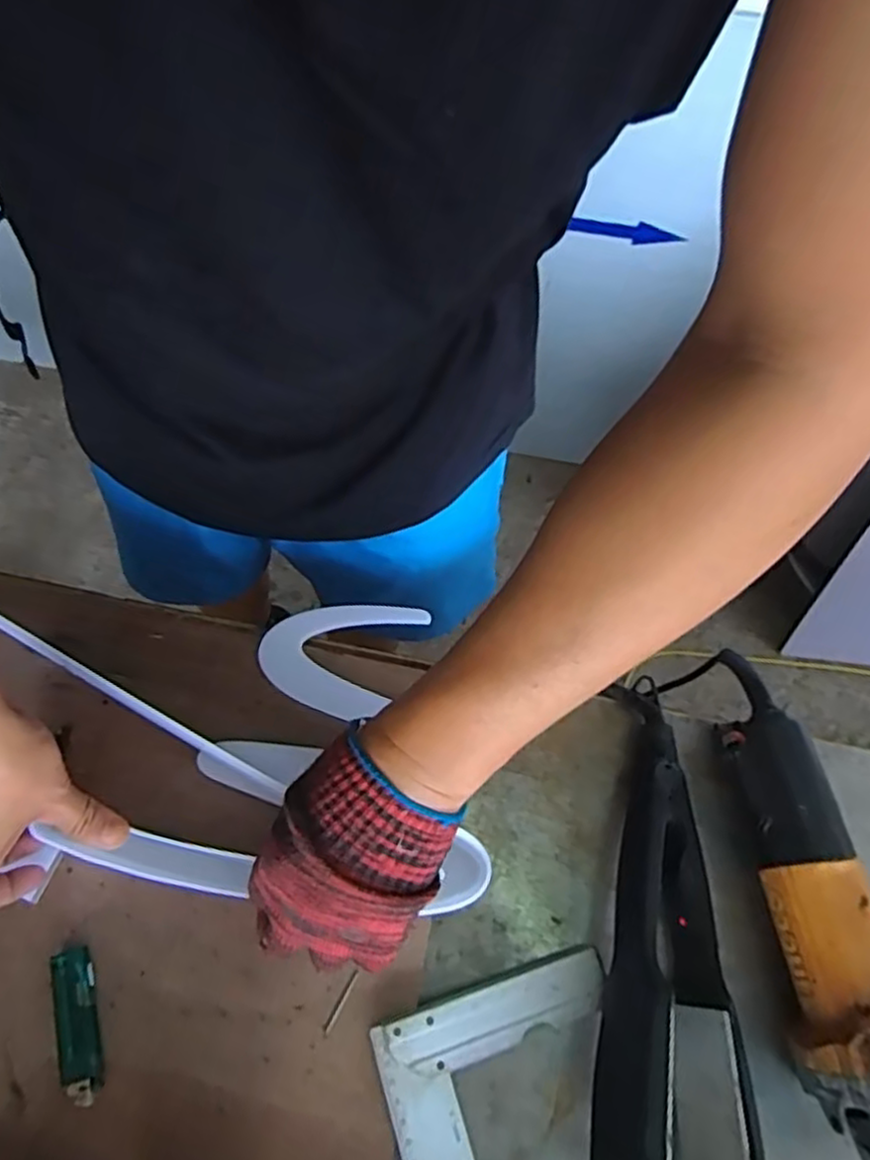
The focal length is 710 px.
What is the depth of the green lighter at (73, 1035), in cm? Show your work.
Opposite edges: (70, 943), (85, 1106)
True span: about 9.8 cm
Span in pixels = sqrt((85 - 70)^2 + (1106 - 943)^2) = 164 px
Distance from the camera = focal length * true span / span in pixels = 710 * 9.8 / 164 = 42.4 cm
